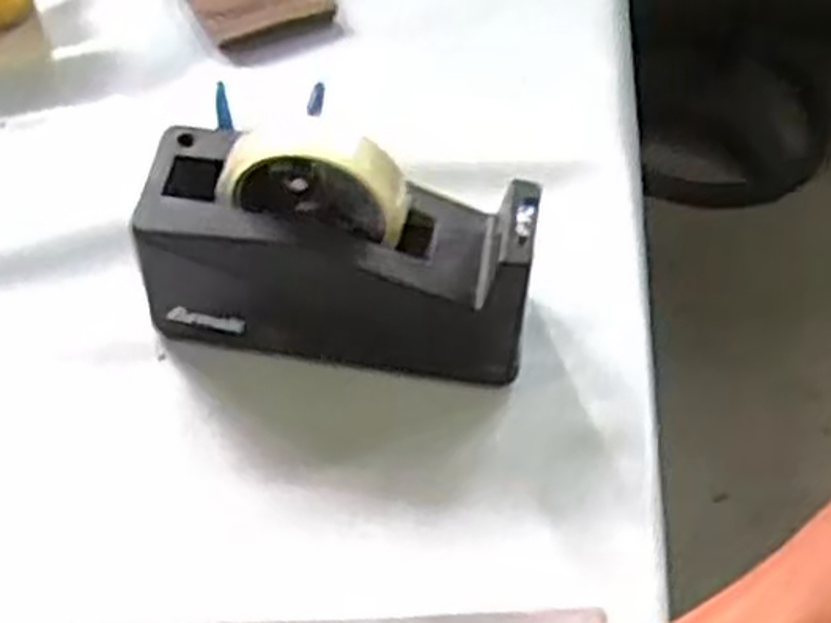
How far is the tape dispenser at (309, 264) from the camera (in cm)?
54.2
